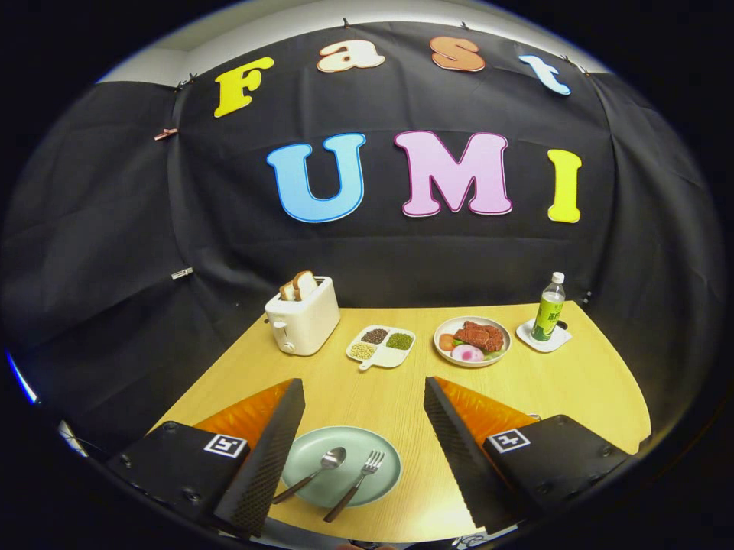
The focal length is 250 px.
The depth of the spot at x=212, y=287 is 955 millimetres.
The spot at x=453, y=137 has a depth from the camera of 625 millimetres.
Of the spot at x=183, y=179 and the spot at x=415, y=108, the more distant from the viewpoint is the spot at x=183, y=179.
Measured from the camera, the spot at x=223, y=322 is 1011 millimetres away.
